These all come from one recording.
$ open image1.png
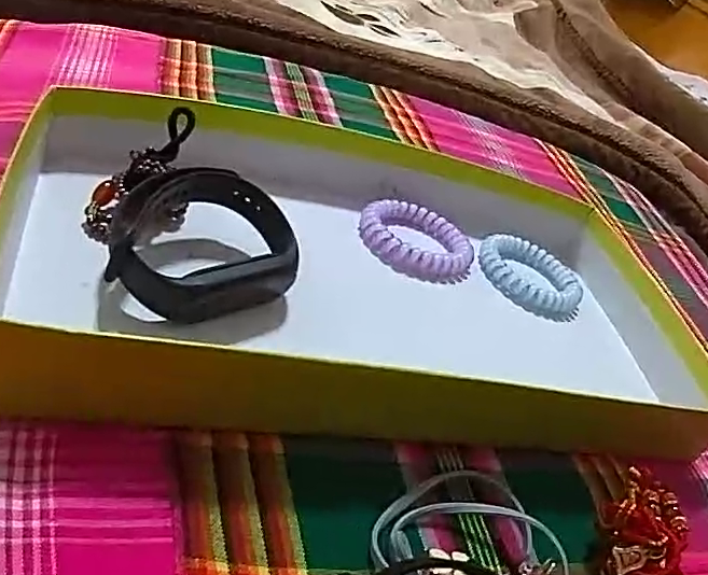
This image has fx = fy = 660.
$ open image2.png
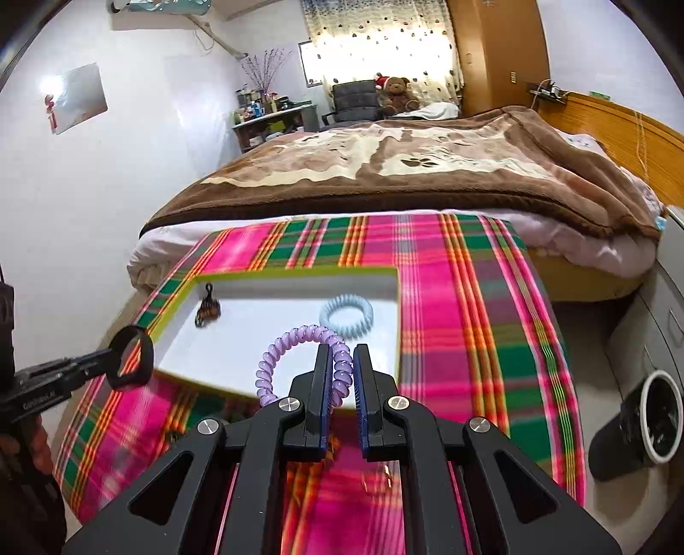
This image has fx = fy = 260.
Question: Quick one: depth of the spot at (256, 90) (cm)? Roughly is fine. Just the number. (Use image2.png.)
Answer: 207

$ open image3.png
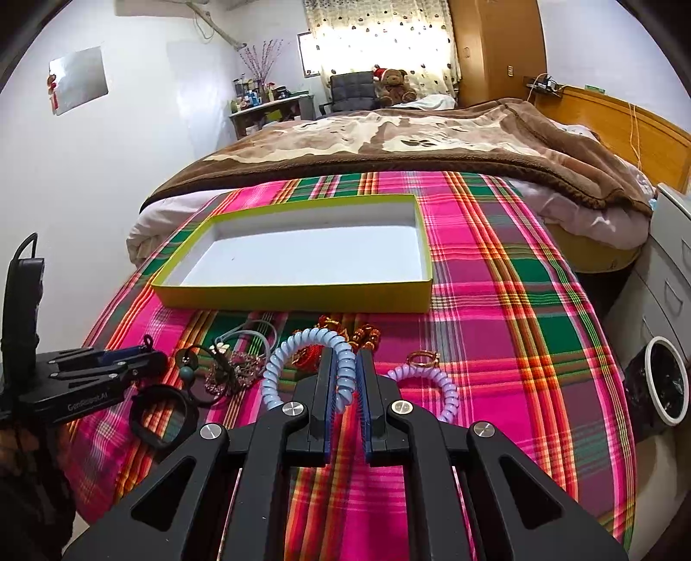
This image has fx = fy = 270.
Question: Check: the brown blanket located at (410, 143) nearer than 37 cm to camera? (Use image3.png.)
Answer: No.

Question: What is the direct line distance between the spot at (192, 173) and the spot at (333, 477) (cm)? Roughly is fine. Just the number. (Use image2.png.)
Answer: 213

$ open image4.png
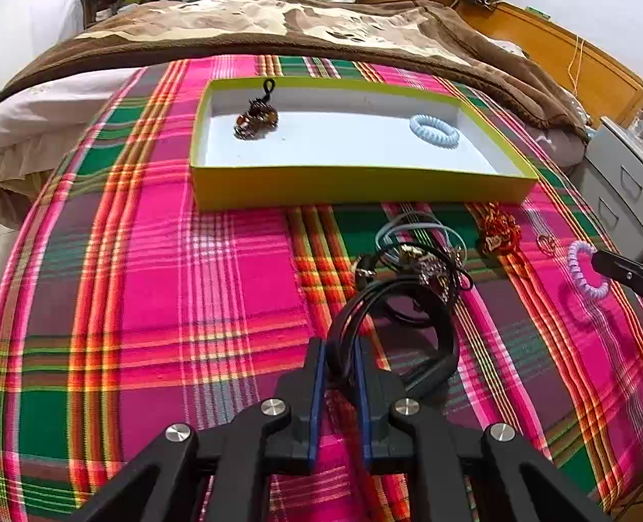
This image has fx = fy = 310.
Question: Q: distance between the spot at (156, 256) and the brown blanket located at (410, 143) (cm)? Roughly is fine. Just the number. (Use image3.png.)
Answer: 87

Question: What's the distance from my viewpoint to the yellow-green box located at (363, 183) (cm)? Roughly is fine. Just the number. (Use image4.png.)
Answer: 19

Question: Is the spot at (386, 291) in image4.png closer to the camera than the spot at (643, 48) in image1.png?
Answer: Yes.

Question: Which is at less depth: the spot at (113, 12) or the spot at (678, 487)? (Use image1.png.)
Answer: spot at (678, 487)

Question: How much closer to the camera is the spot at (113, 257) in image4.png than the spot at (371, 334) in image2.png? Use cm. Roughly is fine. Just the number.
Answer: 10

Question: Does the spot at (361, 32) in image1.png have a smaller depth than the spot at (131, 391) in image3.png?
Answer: No.

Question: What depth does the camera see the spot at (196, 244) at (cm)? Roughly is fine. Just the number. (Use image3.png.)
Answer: 31

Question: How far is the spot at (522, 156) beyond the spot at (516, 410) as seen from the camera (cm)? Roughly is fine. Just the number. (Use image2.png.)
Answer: 64

